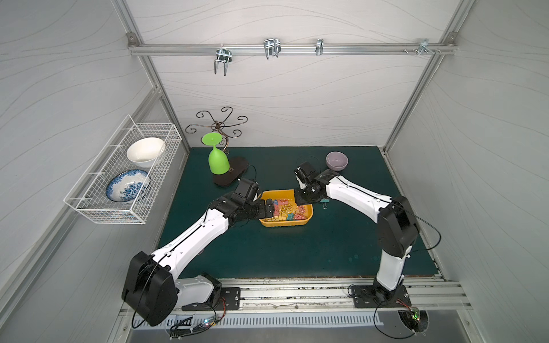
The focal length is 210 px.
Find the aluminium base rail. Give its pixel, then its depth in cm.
(298, 297), 76.0 cm
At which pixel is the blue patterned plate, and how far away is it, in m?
(125, 185), 0.659 m
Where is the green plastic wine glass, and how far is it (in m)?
(219, 163), 0.870 m
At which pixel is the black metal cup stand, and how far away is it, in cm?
(238, 165), 113.9 cm
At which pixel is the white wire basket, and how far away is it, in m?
(127, 177), 0.655 m
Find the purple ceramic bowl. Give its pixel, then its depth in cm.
(336, 161), 114.9 cm
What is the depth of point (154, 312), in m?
0.396
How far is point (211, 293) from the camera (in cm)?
64.2
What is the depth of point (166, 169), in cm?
71.5
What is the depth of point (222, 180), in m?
1.073
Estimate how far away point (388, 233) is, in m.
0.487
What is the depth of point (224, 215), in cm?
54.8
